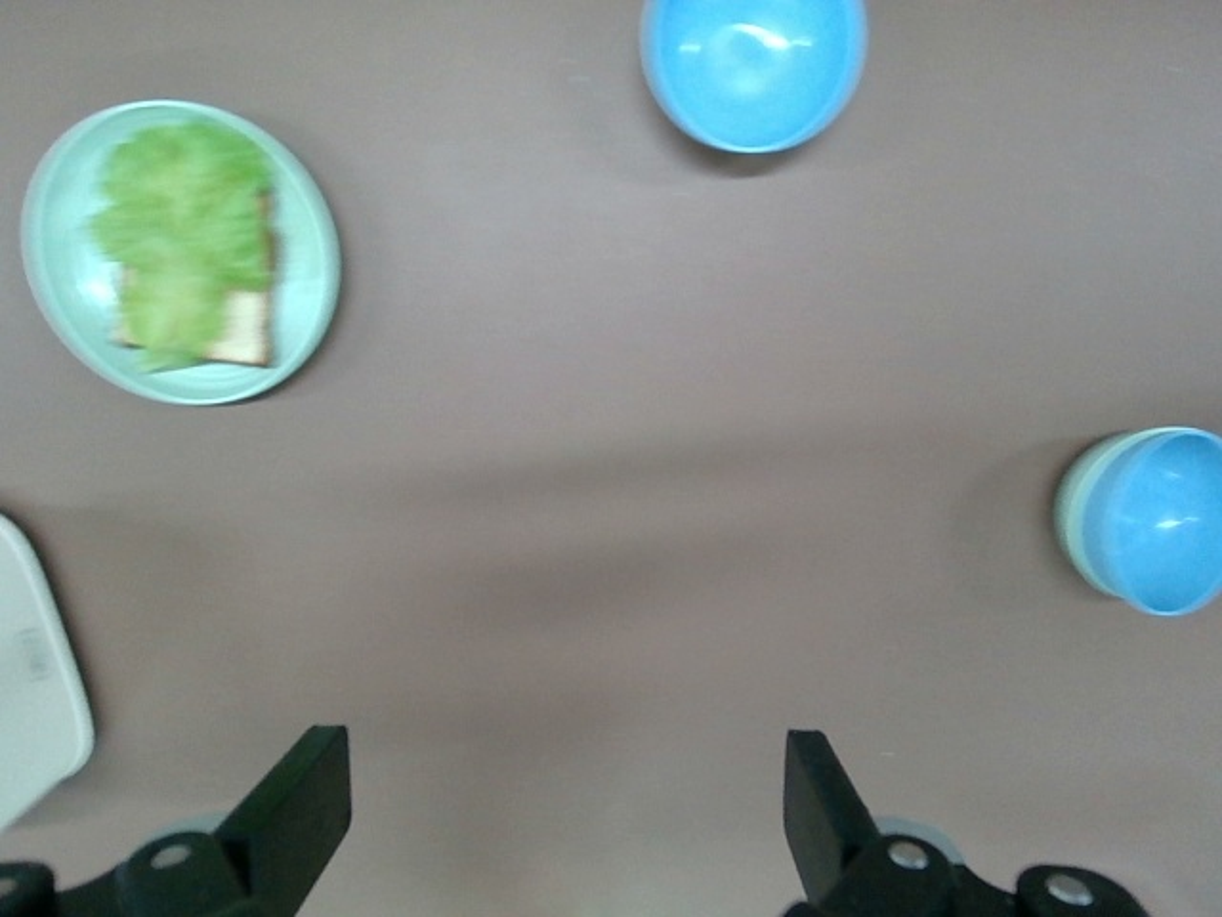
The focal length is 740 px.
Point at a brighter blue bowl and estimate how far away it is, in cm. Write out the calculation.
Location: (753, 75)
Edges: (646, 76), (858, 76)
Apparent size = 858 - 646 = 212 px
Real size: about 13.9 cm
Depth = focal length * real size / apparent size = 740 * 13.9 / 212 = 48.5 cm
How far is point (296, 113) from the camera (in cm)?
50.6
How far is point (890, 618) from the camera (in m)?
0.612
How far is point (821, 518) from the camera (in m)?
0.589
